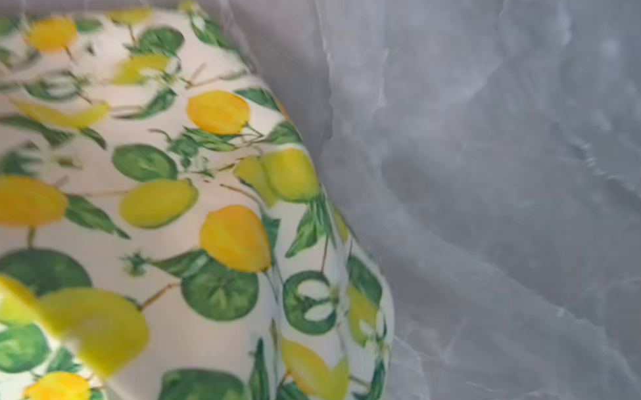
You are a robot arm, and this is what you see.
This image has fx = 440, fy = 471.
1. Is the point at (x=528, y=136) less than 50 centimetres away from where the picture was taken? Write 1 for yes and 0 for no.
1
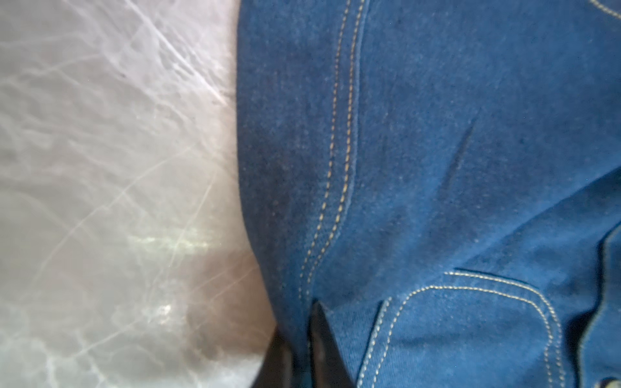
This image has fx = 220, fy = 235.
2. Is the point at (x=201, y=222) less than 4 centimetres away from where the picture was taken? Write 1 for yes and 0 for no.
0
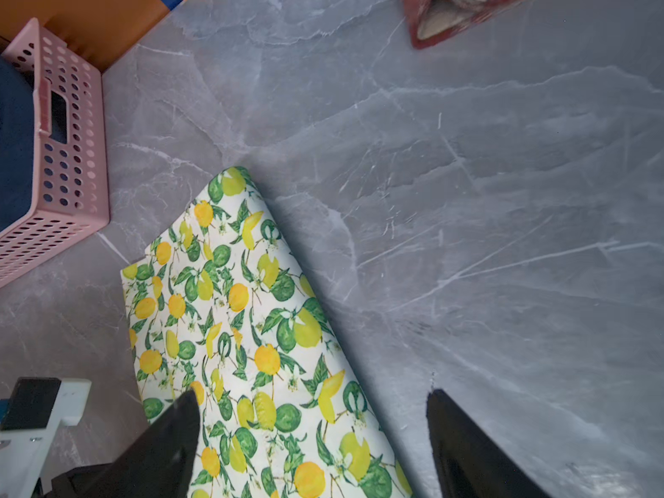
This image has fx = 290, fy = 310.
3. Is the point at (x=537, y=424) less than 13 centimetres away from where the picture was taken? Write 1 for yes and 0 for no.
0
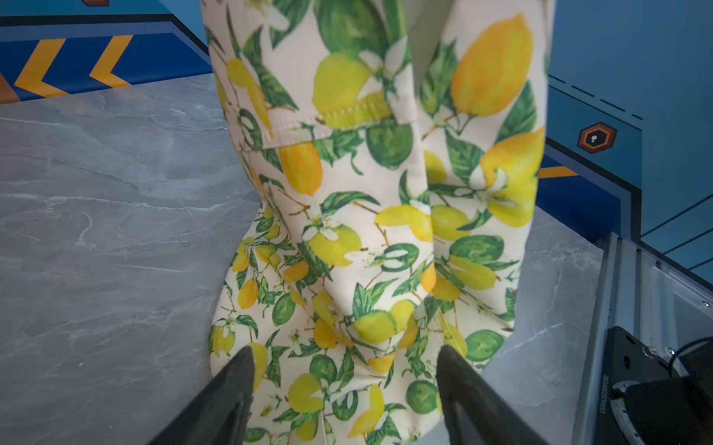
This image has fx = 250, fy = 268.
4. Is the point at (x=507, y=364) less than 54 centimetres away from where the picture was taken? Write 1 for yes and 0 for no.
1
